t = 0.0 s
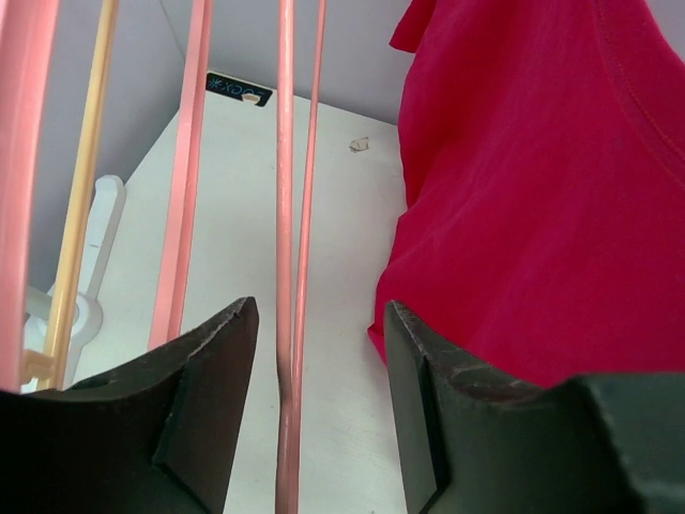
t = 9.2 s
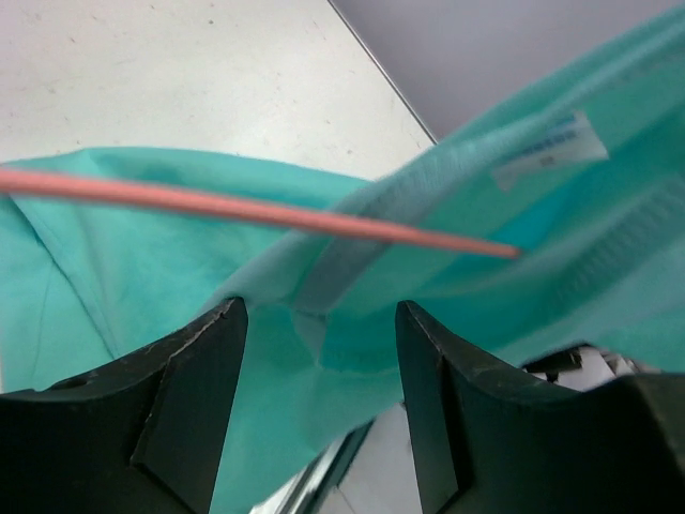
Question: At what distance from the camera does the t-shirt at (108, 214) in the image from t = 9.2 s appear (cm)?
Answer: 26.7

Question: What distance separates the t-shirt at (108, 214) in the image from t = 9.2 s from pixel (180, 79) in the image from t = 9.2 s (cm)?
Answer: 13.7

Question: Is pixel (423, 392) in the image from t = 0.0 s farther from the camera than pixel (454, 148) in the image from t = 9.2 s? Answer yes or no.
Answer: No.

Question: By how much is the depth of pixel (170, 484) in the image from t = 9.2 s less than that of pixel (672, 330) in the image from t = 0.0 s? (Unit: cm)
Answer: 5.4

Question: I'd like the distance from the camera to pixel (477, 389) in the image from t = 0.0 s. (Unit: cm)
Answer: 7.2

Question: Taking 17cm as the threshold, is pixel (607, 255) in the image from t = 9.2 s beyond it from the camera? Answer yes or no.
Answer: No.

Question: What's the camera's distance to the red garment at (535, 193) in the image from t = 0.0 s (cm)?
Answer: 22.0

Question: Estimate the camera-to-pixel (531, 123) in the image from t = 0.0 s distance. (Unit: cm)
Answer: 23.1

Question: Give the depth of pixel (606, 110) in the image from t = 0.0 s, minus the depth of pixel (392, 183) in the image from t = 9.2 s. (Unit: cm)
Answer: 5.4

